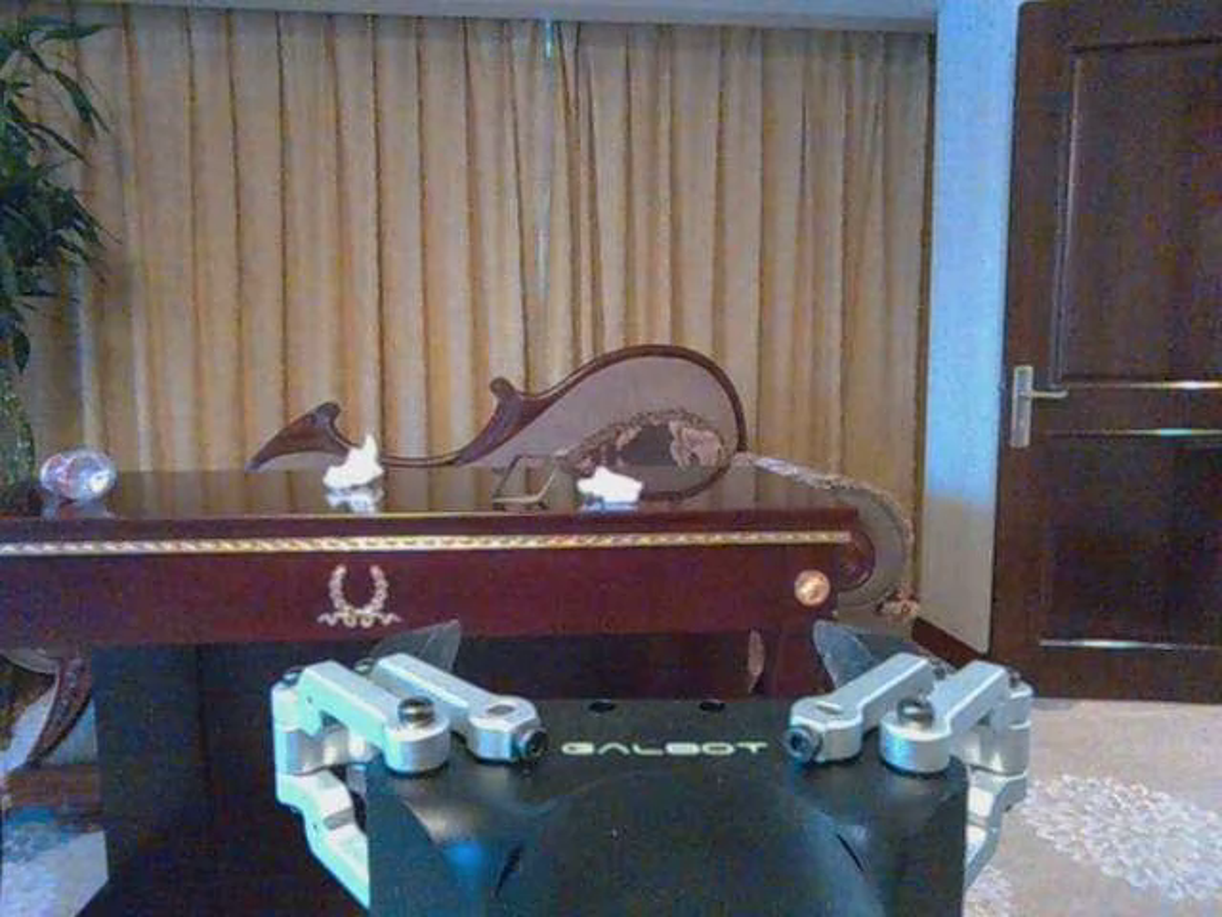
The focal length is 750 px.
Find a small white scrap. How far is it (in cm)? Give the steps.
Pixel: (604, 486)
Endpoints: (585, 477), (637, 498)
Size in pixels = √((637 - 585)² + (498 - 477)²) = 56 px
Real size ≈ 7.3 cm
Distance from the camera = focal length × real size / size in pixels = 750 × 7.3 / 56 = 97.8 cm
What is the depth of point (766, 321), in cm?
306.9
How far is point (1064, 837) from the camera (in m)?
1.574
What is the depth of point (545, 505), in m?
0.914
